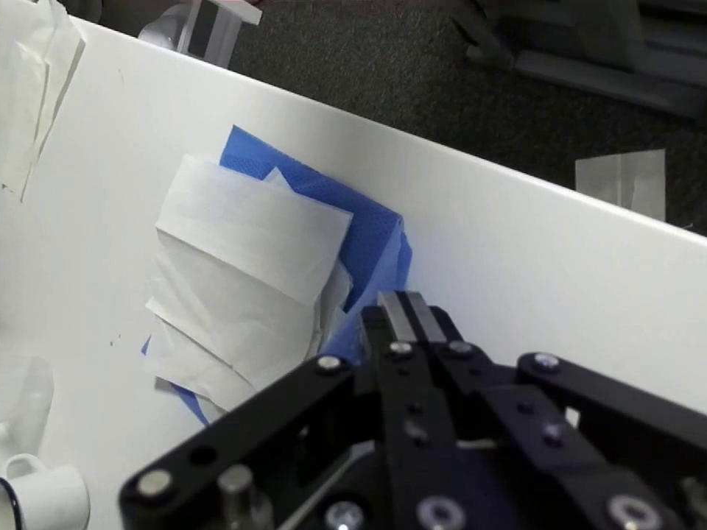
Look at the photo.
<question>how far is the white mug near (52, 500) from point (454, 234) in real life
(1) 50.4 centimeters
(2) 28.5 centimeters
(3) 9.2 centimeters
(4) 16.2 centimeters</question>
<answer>(1)</answer>
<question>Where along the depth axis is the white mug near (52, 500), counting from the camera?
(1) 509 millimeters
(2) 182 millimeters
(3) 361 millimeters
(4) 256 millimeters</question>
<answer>(1)</answer>
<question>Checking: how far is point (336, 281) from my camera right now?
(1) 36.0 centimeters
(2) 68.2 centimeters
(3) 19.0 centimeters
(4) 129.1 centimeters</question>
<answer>(1)</answer>
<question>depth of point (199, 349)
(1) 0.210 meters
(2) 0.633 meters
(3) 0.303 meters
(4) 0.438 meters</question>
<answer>(4)</answer>
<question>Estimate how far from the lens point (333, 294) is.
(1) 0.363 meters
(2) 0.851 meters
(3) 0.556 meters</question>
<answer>(1)</answer>
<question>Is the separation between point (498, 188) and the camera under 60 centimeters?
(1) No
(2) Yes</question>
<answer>(2)</answer>
